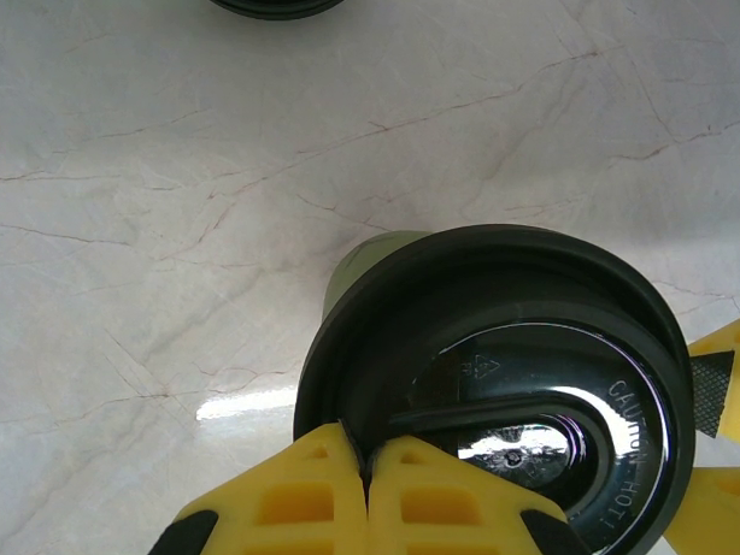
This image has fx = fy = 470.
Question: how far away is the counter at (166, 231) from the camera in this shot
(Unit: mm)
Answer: 191 millimetres.

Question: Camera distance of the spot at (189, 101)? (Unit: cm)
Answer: 18.2 centimetres.

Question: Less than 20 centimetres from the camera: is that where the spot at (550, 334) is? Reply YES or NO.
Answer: YES.

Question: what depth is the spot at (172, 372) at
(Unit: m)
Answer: 0.204 metres.

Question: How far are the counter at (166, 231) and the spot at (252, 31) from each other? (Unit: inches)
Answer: 3.3 inches.

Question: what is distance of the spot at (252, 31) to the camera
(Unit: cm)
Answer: 18.0 centimetres.

